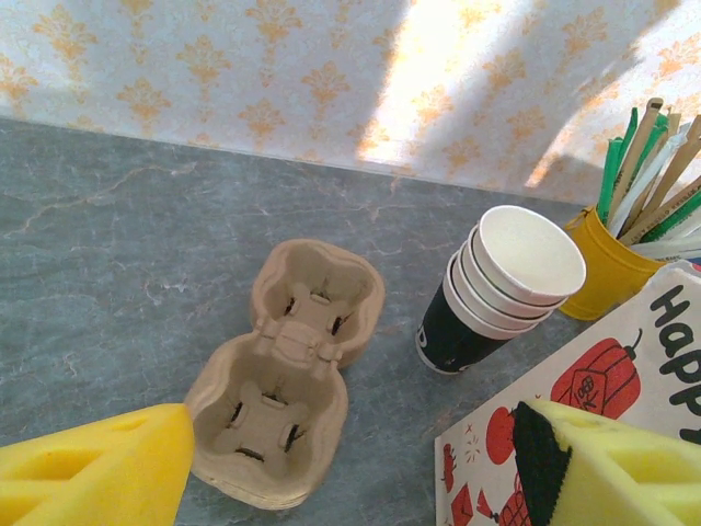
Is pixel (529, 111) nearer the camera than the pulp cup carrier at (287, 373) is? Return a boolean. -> false
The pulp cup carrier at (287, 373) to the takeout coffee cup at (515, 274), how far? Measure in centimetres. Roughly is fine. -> That's roughly 18 cm.
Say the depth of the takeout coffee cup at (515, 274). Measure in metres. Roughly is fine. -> Close to 0.30 m.
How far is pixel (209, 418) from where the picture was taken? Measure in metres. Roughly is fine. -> Pixel (209, 418) sits about 0.29 m away.
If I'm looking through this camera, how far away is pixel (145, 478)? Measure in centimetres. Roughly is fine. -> That's 8 cm.
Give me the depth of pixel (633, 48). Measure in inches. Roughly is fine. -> The depth is 21 in.
